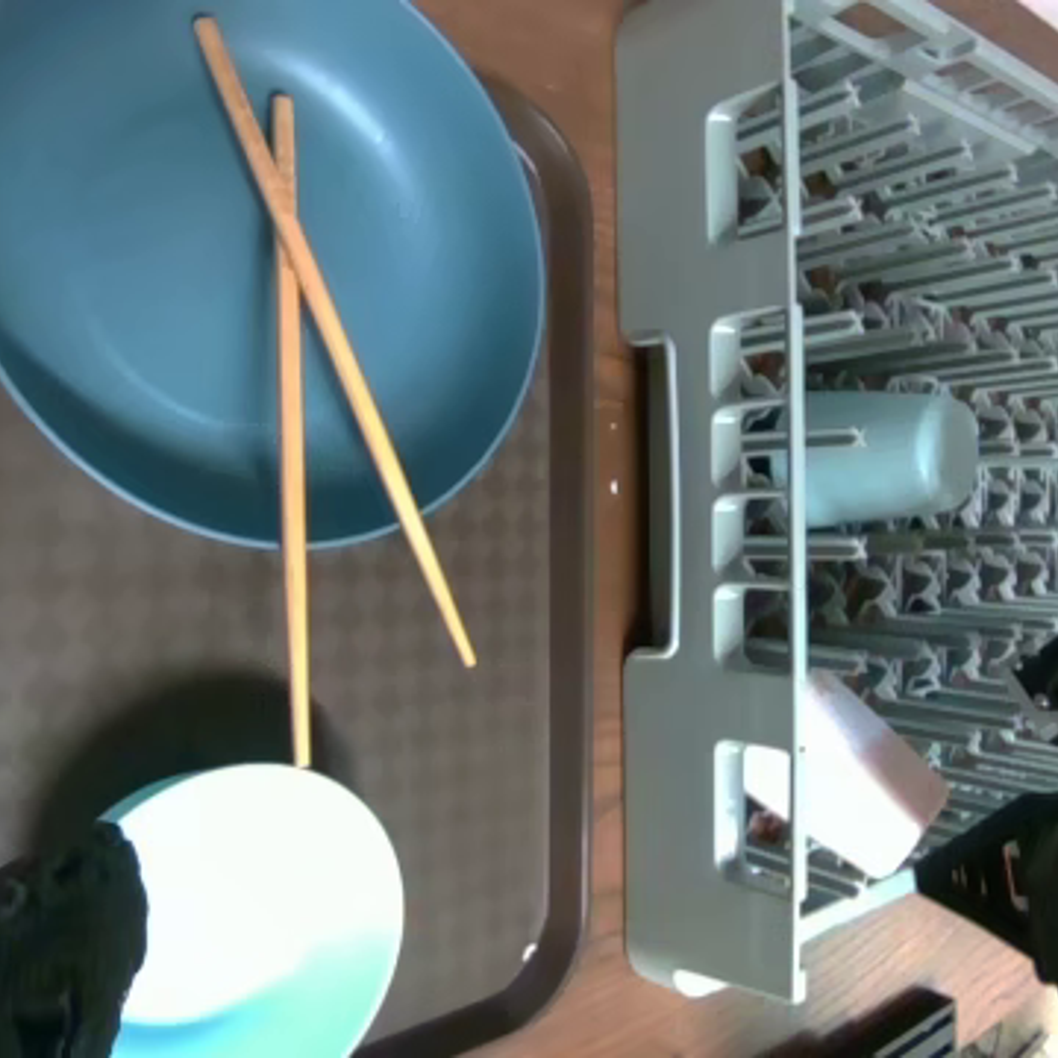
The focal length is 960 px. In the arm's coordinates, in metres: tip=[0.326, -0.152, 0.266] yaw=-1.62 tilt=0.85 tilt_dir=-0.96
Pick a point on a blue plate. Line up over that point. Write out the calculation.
Blue plate: pixel (101, 221)
Going straight down, the gripper lands at: (5, 647)
Offset right in the picture ~ 0.024 m
Offset up in the picture ~ 0.139 m
Picture right, in the arm's axes = (cos(yaw), sin(yaw)) = (cos(-1.62), sin(-1.62)) = (-0.049, -0.999)
Picture up, in the arm's axes = (-sin(yaw), cos(yaw)) = (0.999, -0.049)
Move = offset right * picture right + offset up * picture up = 0.024 * (-0.049, -0.999) + 0.139 * (0.999, -0.049) = (0.138, -0.031) m
Target = tip + move = (0.326, -0.152) + (0.138, -0.031) = (0.464, -0.183) m
Length of the move = sqrt(0.138**2 + (-0.031)**2) = 0.141 m
Lined up to begin with (within 0.02 m)? 0.141 >= 0.02, so no
